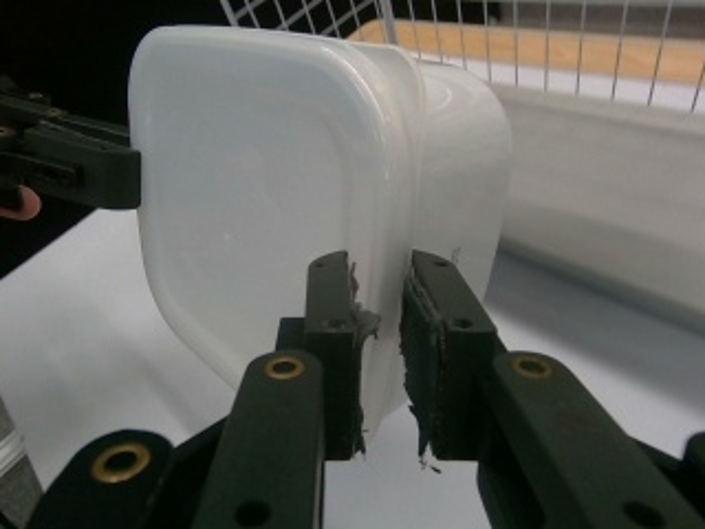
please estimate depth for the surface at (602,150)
33.0 centimetres
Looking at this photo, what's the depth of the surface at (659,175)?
30.4 centimetres
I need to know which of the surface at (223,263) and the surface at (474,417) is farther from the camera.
The surface at (223,263)
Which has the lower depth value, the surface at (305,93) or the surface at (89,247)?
The surface at (305,93)
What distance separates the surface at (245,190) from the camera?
16.1 centimetres
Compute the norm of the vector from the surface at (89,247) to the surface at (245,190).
35.8 centimetres
